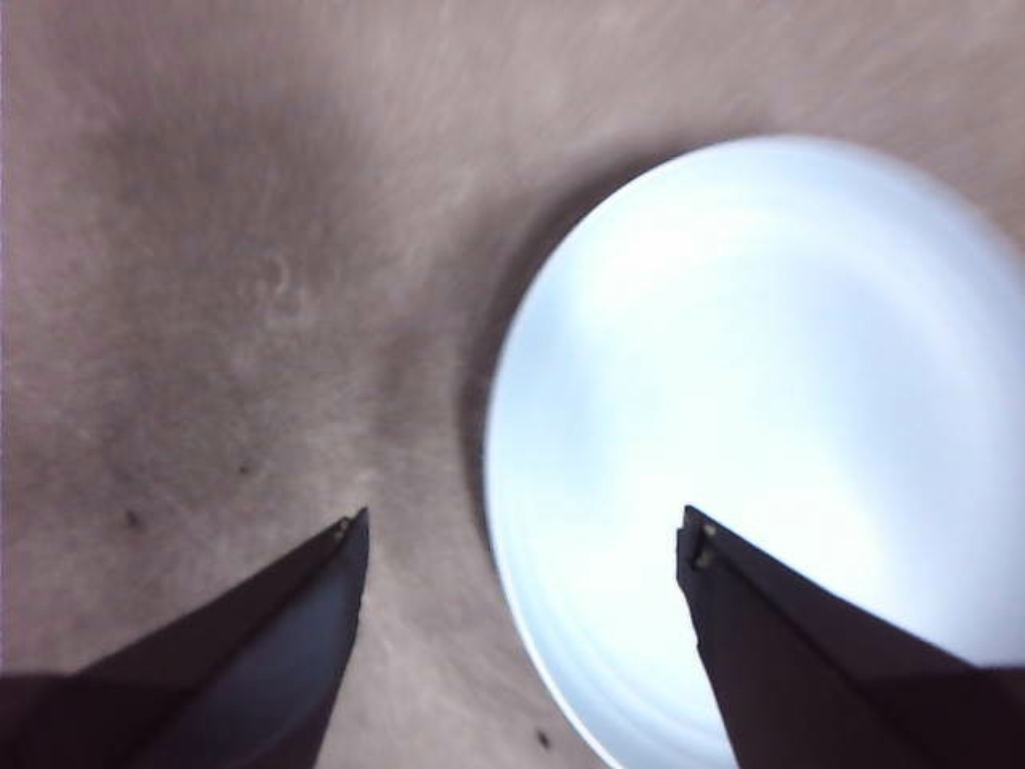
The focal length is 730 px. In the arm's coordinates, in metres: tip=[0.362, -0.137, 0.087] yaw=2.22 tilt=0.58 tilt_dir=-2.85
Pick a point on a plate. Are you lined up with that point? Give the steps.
Plate: pixel (771, 340)
Going straight down, the gripper lands at: (464, 528)
Error right in the image ≈ 0.100 m
Error up in the image ≈ 0.059 m
Image right, in the arm's axes = (cos(yaw), sin(yaw)) = (cos(2.22), sin(2.22)) = (-0.605, 0.797)
Image up, in the arm's axes = (-sin(yaw), cos(yaw)) = (-0.797, -0.605)
Move = error right × image right + error up × image up = 0.100 × (-0.605, 0.797) + 0.059 × (-0.797, -0.605) = (-0.108, 0.044) m
Target = tip + move = (0.362, -0.137) + (-0.108, 0.044) = (0.254, -0.093) m
Distance to move = √((-0.108)² + 0.044²) = 0.117 m
Lined up (within 0.02 m)? 0.117 ≥ 0.02, so no
